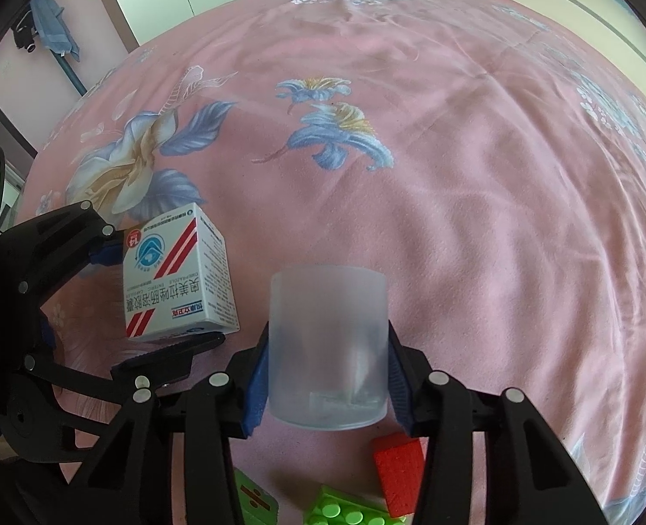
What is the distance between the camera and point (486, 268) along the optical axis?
117 mm

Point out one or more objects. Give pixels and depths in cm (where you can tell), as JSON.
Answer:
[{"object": "green studded brick", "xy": [352, 520]}, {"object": "red block", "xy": [397, 472], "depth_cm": 8.0}, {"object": "division sign", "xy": [256, 507]}, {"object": "frosted plastic cup", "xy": [328, 349], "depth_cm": 8.2}]

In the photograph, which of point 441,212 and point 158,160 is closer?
point 441,212

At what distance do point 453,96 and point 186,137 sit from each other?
0.224 m

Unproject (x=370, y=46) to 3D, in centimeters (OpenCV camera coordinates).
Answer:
(5.1, -23.9, 21.7)

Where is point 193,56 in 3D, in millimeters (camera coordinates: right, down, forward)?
(-197, -311, 273)

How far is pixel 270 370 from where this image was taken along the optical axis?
3.47 inches

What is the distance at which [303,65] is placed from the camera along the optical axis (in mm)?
204

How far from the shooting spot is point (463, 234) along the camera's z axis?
4.86 inches

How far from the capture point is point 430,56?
20.9 centimetres

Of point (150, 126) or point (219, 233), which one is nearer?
point (219, 233)

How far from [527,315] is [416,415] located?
9.1cm

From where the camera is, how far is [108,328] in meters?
0.124

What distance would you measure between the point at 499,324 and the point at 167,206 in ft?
0.677

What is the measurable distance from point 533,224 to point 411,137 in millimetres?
95

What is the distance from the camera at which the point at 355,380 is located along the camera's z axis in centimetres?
8.0

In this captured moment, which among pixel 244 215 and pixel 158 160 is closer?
pixel 244 215

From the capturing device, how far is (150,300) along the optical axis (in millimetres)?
93
